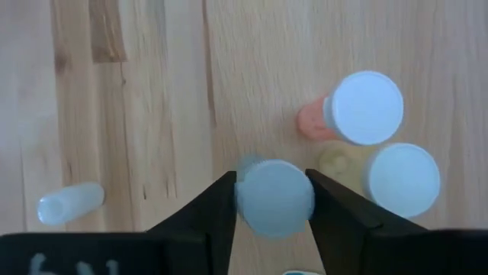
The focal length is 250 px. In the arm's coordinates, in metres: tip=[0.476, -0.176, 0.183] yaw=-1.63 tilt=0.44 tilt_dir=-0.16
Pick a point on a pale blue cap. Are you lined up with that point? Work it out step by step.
Pale blue cap: pixel (274, 198)
Spot straight below the gripper: (270, 181)
Offset right in the image ≈ -0.002 m
Offset up in the image ≈ -0.003 m
Image right, in the arm's axes = (cos(yaw), sin(yaw)) = (cos(-1.63), sin(-1.63)) = (-0.059, -0.998)
Image up, in the arm's axes = (-sin(yaw), cos(yaw)) = (0.998, -0.059)
Move = offset right × image right + offset up × image up = -0.002 × (-0.059, -0.998) + (-0.003) × (0.998, -0.059) = (-0.003, 0.002) m
Goal = tip + move = (0.476, -0.176) + (-0.003, 0.002) = (0.473, -0.174) m
Length of the move = √((-0.003)² + 0.002²) = 0.004 m
Lined up (within 0.02 m)? 0.004 < 0.02, so yes
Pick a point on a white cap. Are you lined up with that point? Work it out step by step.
White cap: pixel (402, 180)
Spot straight below the gripper: (270, 181)
Offset right in the image ≈ 0.046 m
Offset up in the image ≈ 0.002 m
Image right, in the arm's axes = (cos(yaw), sin(yaw)) = (cos(-1.63), sin(-1.63)) = (-0.059, -0.998)
Image up, in the arm's axes = (-sin(yaw), cos(yaw)) = (0.998, -0.059)
Move = offset right × image right + offset up × image up = 0.046 × (-0.059, -0.998) + 0.002 × (0.998, -0.059) = (-0.001, -0.046) m
Goal = tip + move = (0.476, -0.176) + (-0.001, -0.046) = (0.475, -0.222) m
Length of the move = √((-0.001)² + (-0.046)²) = 0.046 m
Lined up (within 0.02 m)? 0.046 ≥ 0.02, so no
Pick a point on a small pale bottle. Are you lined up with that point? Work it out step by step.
Small pale bottle: pixel (71, 203)
Spot straight below the gripper: (270, 181)
Offset right in the image ≈ -0.169 m
Offset up in the image ≈ -0.032 m
Image right, in the arm's axes = (cos(yaw), sin(yaw)) = (cos(-1.63), sin(-1.63)) = (-0.059, -0.998)
Image up, in the arm's axes = (-sin(yaw), cos(yaw)) = (0.998, -0.059)
Move = offset right × image right + offset up × image up = -0.169 × (-0.059, -0.998) + (-0.032) × (0.998, -0.059) = (-0.022, 0.171) m
Goal = tip + move = (0.476, -0.176) + (-0.022, 0.171) = (0.454, -0.005) m
Length of the move = √((-0.022)² + 0.171²) = 0.172 m
Lined up (within 0.02 m)? 0.172 ≥ 0.02, so no
